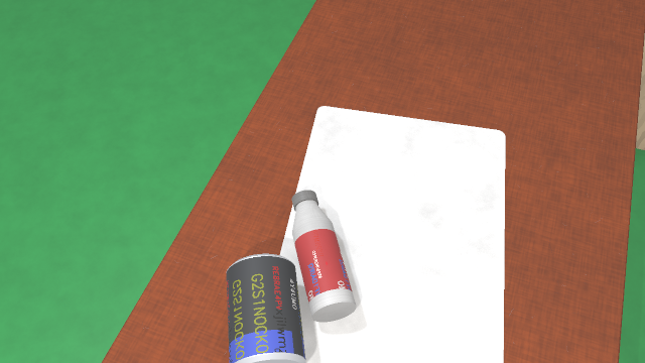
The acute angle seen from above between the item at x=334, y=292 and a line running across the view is 77°.
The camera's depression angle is 55°.
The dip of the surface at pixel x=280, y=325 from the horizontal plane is 27°.
